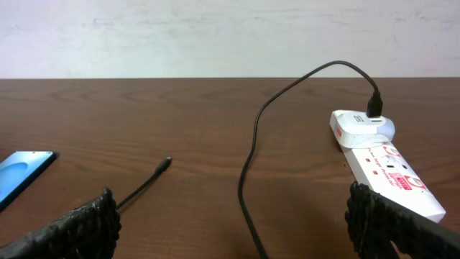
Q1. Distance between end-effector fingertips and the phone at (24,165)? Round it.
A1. That's about 40 cm.

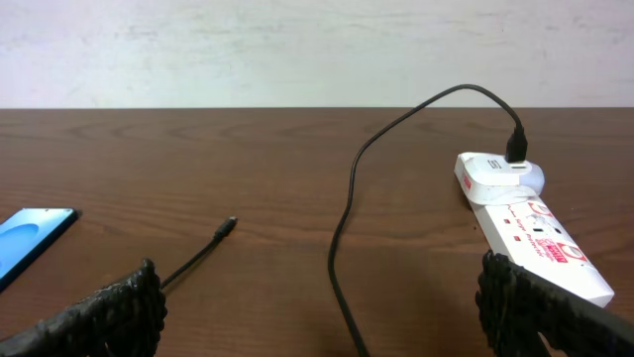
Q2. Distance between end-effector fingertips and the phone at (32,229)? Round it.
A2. That's about 40 cm.

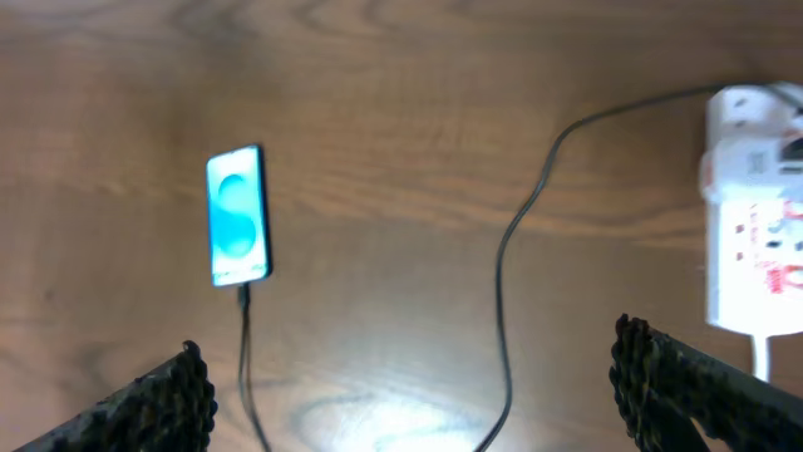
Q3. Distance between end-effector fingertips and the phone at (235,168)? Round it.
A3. That's about 45 cm.

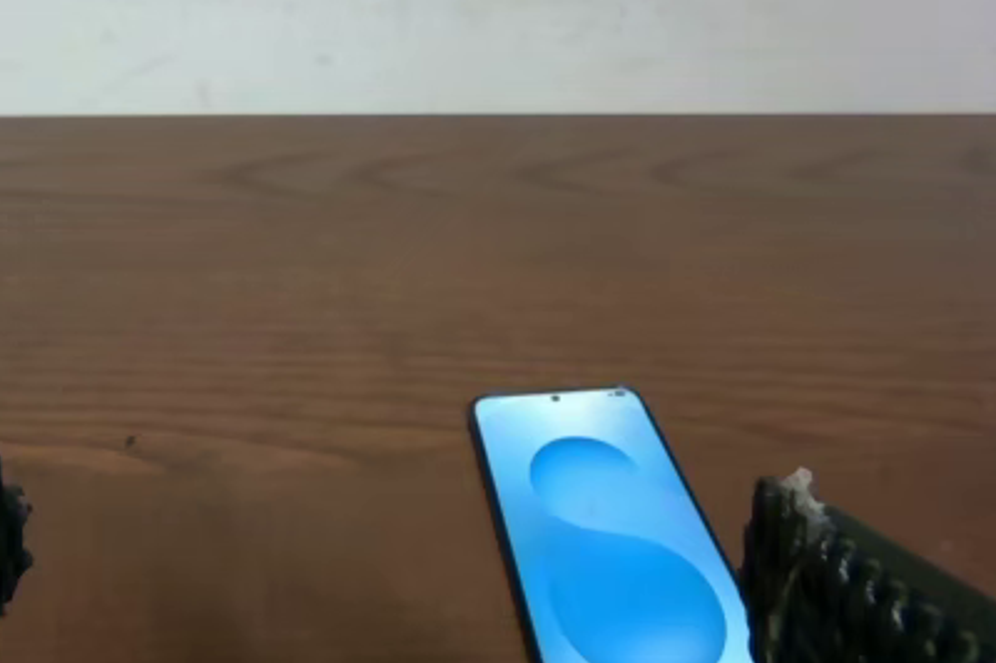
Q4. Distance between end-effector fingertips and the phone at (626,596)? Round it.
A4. That's about 20 cm.

